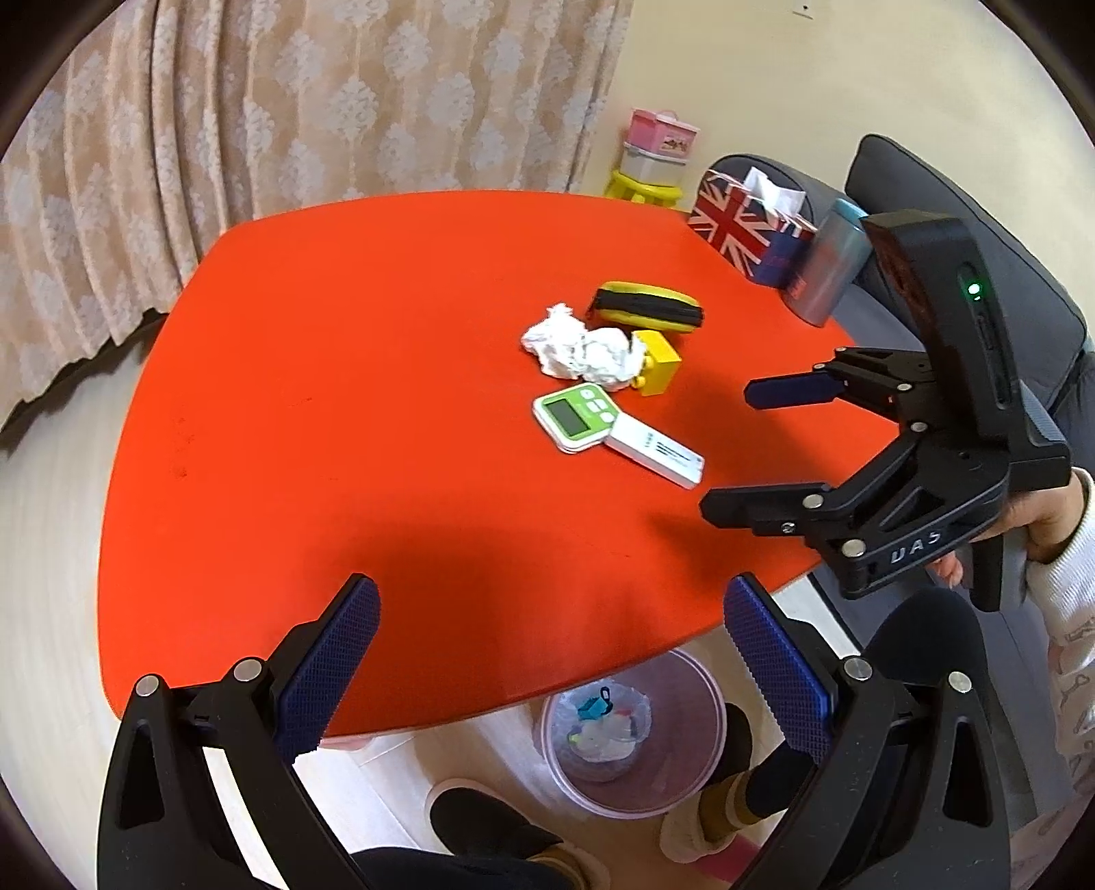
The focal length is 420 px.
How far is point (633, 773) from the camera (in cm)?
46.5
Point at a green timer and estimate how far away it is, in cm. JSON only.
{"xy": [580, 415], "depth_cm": 24.0}
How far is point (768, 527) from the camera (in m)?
0.140
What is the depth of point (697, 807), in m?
0.418
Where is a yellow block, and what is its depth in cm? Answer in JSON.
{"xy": [659, 363], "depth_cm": 25.0}
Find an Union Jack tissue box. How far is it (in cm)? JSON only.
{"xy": [766, 242], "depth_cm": 40.4}
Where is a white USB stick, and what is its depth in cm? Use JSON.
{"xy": [636, 440], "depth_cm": 22.7}
